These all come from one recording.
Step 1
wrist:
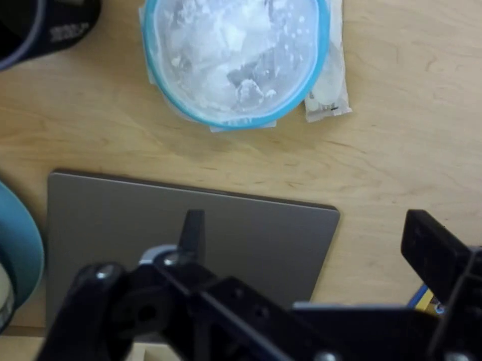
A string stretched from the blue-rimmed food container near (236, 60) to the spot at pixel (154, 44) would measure 0.072 m.
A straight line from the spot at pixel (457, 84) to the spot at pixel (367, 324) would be 0.446 m long.
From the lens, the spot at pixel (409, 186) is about 0.495 m away.
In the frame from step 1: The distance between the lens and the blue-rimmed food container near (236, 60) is 0.326 m.
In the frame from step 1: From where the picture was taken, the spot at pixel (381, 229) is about 0.520 m away.
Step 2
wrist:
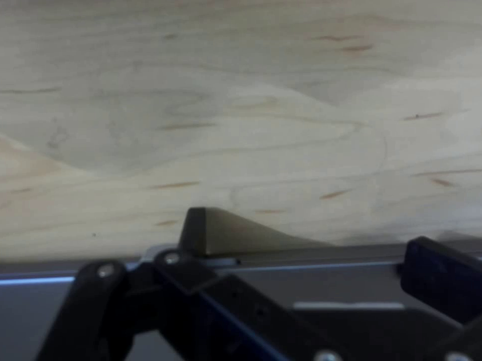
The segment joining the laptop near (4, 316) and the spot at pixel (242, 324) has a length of 0.143 m.
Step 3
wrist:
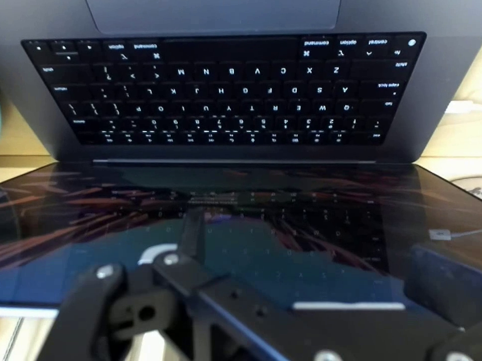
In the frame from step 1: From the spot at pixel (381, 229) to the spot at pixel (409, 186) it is 0.071 m.
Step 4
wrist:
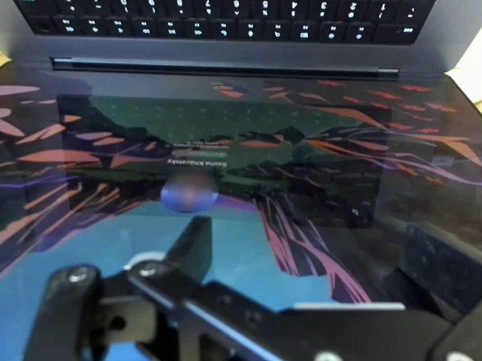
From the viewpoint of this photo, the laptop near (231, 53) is 0.280 m away.
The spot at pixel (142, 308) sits 0.112 m from the camera.
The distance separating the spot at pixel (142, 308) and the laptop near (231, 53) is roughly 0.217 m.
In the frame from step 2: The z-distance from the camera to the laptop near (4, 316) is 0.168 m.
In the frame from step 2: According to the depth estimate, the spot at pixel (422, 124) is 0.140 m from the camera.
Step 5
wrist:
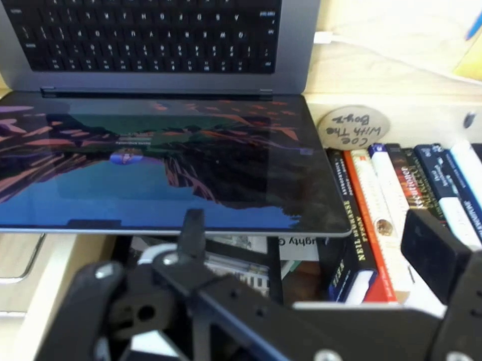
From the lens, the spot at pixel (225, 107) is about 0.417 m away.
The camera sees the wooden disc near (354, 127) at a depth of 0.464 m.
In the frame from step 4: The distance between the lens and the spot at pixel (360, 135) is 0.238 m.
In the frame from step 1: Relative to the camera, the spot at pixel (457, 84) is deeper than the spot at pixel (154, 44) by 0.143 m.
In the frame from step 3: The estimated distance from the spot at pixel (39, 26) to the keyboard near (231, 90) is 0.140 m.
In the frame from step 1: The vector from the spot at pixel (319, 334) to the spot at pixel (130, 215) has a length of 0.402 m.
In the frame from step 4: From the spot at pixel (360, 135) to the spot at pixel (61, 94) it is 0.213 m.
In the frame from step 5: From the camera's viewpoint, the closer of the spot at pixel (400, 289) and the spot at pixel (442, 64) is the spot at pixel (400, 289).
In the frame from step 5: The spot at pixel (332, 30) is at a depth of 0.401 m.
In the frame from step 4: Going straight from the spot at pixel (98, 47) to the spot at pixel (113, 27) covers 0.026 m.
